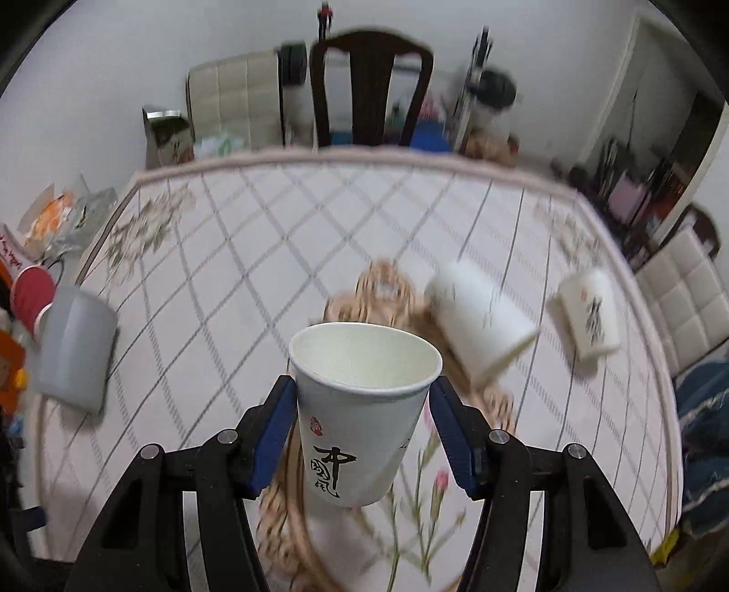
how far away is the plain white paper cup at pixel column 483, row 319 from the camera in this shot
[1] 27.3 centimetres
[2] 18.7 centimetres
2
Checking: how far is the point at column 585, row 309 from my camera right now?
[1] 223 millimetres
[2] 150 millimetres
1
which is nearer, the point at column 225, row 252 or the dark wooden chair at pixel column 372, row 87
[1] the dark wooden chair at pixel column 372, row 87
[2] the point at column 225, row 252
2
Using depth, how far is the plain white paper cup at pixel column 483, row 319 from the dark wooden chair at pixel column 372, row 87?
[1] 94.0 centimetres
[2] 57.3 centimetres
1
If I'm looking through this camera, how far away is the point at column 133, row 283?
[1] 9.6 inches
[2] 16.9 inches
1
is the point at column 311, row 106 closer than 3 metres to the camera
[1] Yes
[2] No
1
